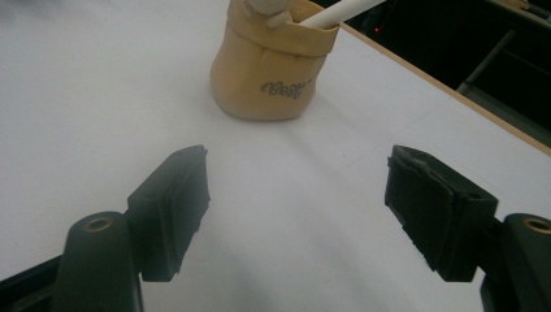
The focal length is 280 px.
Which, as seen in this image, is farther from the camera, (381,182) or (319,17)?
(381,182)

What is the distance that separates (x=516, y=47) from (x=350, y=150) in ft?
4.921

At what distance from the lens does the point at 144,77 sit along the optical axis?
21.9cm

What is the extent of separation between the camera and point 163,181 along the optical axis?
0.243ft

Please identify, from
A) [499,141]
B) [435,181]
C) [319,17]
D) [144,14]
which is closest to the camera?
[435,181]

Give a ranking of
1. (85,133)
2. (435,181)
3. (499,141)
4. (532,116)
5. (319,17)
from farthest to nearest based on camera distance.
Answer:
(532,116), (499,141), (319,17), (85,133), (435,181)

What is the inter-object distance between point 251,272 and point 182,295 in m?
0.033

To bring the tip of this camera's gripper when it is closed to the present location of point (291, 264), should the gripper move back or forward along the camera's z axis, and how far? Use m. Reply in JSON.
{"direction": "forward", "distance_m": 0.033}

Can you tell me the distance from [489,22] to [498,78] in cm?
26.1

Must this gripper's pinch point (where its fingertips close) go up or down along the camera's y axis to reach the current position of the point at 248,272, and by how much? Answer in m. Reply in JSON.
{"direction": "down", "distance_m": 0.050}

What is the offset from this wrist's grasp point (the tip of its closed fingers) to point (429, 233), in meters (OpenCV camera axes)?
(0.034, 0.015, -0.035)

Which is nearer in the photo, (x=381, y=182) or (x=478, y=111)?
(x=381, y=182)

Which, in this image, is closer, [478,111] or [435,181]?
[435,181]

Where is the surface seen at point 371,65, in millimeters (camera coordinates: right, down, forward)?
(128, -121, 377)

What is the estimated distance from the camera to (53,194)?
0.444 feet

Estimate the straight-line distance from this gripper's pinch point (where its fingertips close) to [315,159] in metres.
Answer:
0.100

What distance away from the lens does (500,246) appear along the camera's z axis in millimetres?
62

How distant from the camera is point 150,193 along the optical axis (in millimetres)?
68

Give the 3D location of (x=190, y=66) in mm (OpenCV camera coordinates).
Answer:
(-74, -78, 247)

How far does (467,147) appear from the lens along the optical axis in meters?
0.291

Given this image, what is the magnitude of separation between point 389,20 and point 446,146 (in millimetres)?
1568

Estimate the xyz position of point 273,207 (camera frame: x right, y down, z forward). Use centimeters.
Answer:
(-0.1, 3.1, 16.8)

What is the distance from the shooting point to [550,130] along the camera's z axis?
128.7 cm

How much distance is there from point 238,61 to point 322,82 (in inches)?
5.21

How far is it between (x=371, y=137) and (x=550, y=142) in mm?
1576

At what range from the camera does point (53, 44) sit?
0.706ft

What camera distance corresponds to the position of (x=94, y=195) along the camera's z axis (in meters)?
0.141
